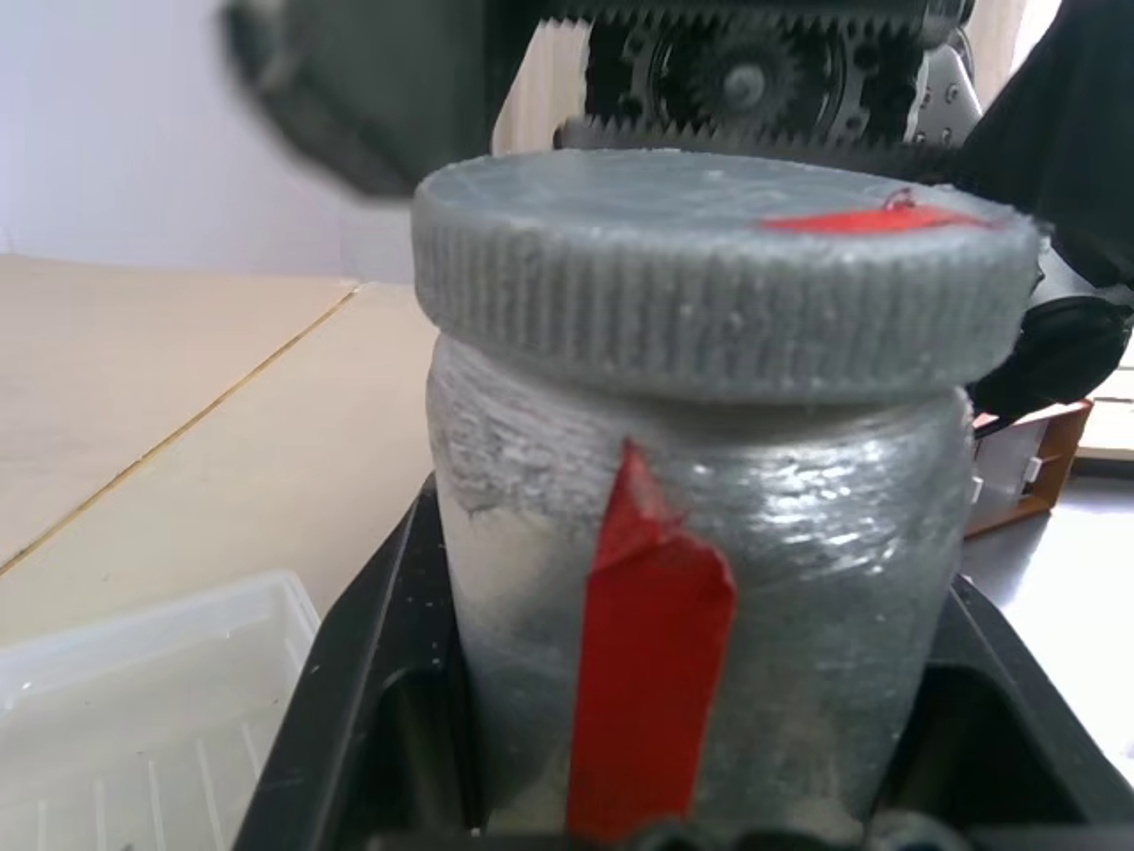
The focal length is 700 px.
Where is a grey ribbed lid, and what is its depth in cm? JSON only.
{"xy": [628, 270], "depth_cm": 5.0}
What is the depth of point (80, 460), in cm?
34.9
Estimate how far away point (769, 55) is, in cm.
10.4
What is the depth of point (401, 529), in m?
0.08
